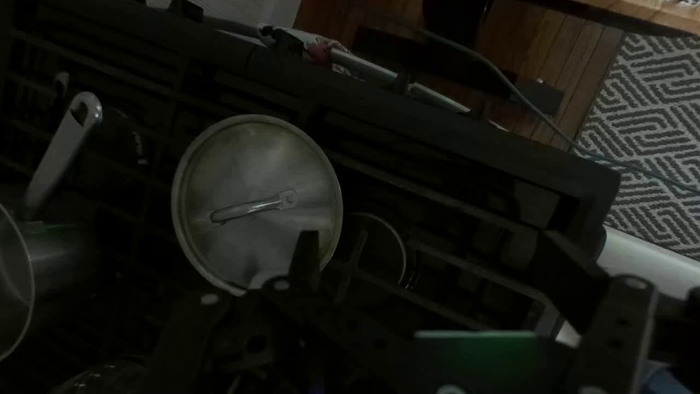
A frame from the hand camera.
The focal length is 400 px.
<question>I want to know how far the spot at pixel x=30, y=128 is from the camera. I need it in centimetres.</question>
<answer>About 49.8 cm.</answer>
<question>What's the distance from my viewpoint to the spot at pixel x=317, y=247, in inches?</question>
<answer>5.7 in or so.</answer>
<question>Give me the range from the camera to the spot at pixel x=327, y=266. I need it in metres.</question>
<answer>0.405 m or so.</answer>
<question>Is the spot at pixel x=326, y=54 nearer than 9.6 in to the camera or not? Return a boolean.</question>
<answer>false</answer>
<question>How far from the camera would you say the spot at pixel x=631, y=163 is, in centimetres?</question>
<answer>Close to 113.3 cm.</answer>
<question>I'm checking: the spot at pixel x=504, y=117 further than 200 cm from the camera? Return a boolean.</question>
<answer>false</answer>
